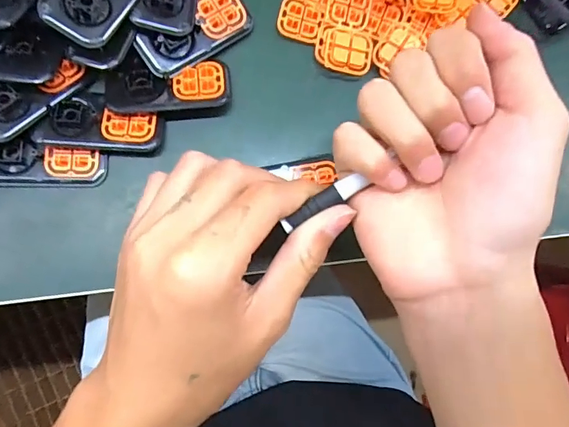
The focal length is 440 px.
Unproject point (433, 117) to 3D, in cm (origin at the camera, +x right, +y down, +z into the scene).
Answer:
(6.4, -4.1, 18.8)

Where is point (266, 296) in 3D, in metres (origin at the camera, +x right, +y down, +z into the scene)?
(-0.009, 0.039, 0.204)

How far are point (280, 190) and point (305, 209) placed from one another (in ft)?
0.061

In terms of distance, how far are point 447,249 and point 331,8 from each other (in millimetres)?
189

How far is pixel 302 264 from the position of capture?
208 mm

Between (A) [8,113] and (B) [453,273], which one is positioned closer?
(B) [453,273]

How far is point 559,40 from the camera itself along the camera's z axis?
322 mm

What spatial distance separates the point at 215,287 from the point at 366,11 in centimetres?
21.9

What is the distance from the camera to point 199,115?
11.04 inches

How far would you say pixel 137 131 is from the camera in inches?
10.60

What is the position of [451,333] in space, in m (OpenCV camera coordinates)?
(0.074, 0.053, 0.195)

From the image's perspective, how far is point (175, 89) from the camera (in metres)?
0.272

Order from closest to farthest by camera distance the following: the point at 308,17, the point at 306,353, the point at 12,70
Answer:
the point at 12,70 < the point at 308,17 < the point at 306,353

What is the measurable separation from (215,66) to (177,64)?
24mm

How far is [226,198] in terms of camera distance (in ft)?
0.644

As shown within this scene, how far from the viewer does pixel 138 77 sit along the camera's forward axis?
0.271 meters

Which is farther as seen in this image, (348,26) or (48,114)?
(348,26)

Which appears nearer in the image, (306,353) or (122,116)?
(122,116)

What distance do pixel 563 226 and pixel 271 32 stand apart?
244 millimetres

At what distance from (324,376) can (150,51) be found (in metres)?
0.310

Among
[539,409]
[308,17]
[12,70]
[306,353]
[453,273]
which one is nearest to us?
[453,273]

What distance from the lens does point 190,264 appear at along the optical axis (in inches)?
6.88

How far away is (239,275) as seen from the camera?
7.34 inches
